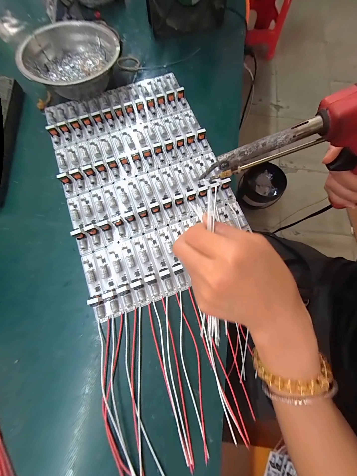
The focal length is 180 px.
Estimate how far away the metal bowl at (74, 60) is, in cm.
25.0
